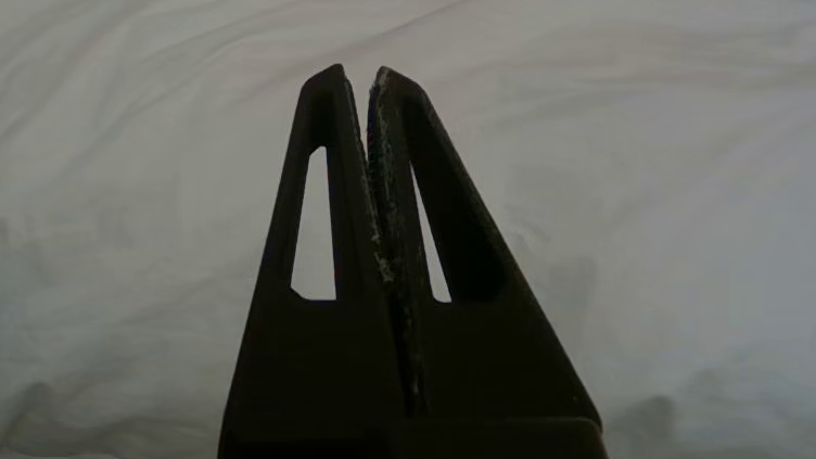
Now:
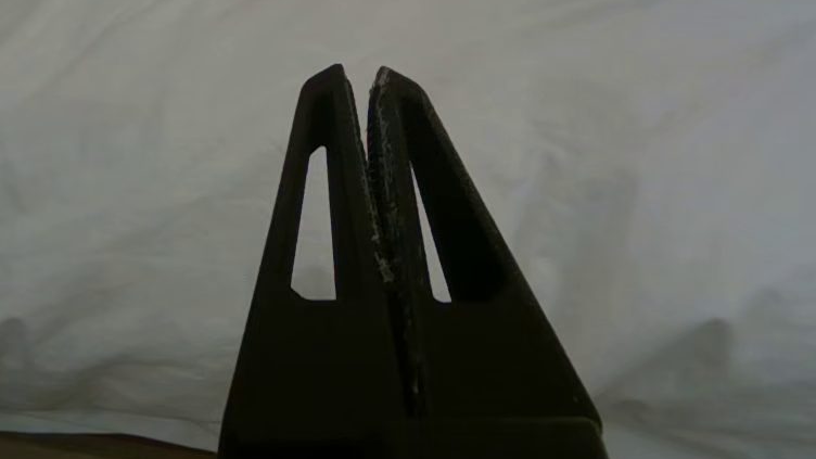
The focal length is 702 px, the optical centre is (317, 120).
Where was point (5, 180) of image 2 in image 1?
[34, 256]
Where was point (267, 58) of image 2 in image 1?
[269, 147]
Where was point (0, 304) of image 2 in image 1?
[29, 368]
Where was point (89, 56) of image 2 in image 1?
[108, 141]
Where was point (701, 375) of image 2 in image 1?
[650, 441]
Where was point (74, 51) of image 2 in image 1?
[94, 135]
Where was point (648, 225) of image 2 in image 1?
[605, 306]
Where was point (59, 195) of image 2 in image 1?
[82, 272]
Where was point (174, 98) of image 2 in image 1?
[185, 184]
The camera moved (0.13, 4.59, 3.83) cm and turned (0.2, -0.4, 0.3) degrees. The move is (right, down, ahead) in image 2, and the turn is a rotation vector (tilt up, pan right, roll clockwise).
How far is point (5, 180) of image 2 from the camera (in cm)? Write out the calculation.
Same point in image 1: (34, 256)
Lens distortion: small
Without the rotation = (34, 256) rotated by (-0.2, 0.4, -0.3) degrees = (40, 260)
Shift in y = 260 − 180 = 80 px
Pixels from centre = 260 − 120 = 140 px
Depth = (focal length × move down − pixels from centre × move ahead) / shift = (702 × 4.59 − 140 × 3.83) / 80 = (3222.18 − 536.2) / 80 = 2685.98 / 80 = 33.6 cm
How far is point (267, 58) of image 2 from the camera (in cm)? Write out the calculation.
Same point in image 1: (269, 147)
Lens distortion: small
Without the rotation = (269, 147) rotated by (-0.2, 0.4, -0.3) degrees = (274, 150)
Shift in y = 150 − 58 = 92 px
Pixels from centre = 150 − 120 = 30 px
Depth = (focal length × move down − pixels from centre × move ahead) / shift = (702 × 4.59 − 30 × 3.83) / 92 = (3222.18 − 114.9) / 92 = 3107.28 / 92 = 33.8 cm
